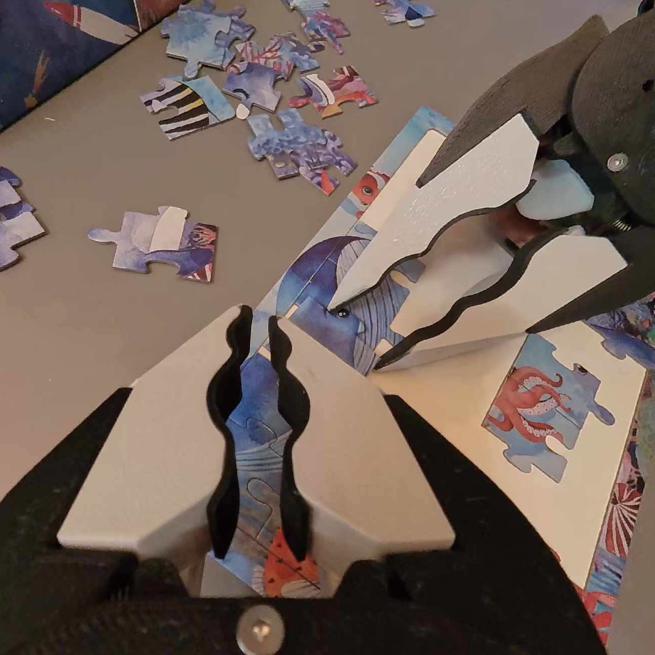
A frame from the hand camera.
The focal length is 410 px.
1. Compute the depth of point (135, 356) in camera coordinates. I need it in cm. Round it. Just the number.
17
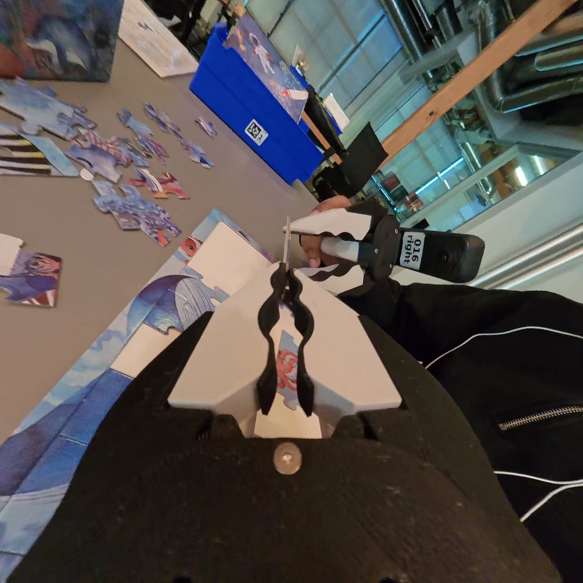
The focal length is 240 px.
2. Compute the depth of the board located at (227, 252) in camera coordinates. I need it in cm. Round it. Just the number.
27
